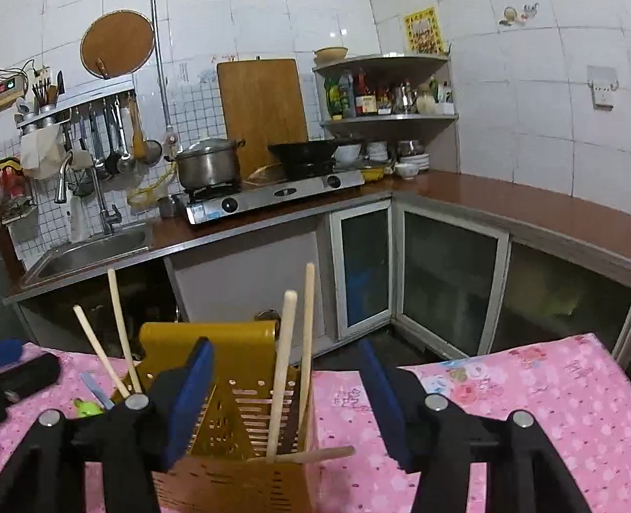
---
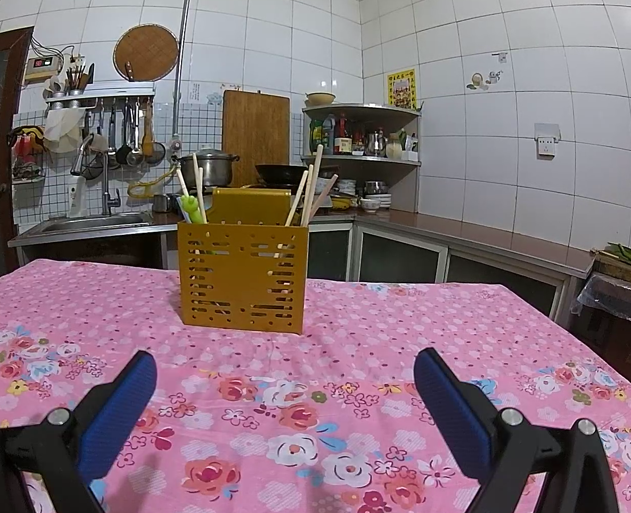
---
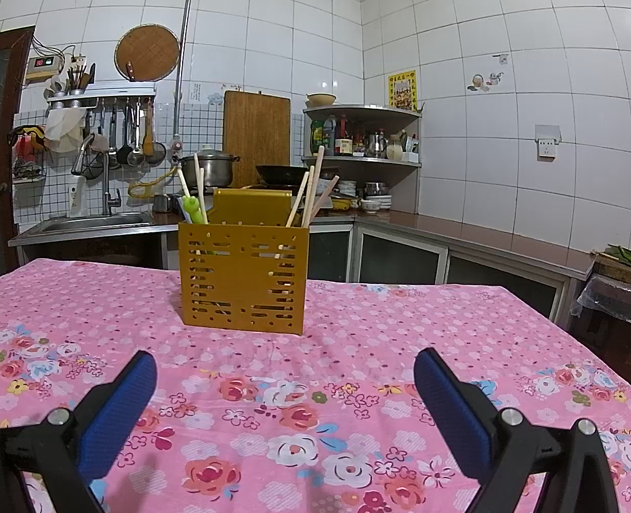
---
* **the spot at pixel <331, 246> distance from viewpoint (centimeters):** 151
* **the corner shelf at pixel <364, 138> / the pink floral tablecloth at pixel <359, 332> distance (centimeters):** 176
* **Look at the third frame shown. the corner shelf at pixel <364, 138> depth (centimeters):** 189
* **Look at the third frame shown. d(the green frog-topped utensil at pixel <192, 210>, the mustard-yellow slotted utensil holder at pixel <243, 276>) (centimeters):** 10
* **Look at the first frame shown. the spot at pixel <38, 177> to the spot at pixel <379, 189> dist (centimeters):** 148
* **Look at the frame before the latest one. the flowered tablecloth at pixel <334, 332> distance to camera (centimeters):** 37
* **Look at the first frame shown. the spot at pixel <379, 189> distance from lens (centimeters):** 129
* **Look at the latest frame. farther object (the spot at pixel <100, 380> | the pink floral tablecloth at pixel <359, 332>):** pink floral tablecloth at pixel <359, 332>
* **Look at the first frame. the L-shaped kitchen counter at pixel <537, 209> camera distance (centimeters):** 87
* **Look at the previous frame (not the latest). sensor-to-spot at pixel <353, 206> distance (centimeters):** 186
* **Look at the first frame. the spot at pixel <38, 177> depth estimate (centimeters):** 90
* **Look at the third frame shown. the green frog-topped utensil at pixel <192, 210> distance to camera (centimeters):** 33
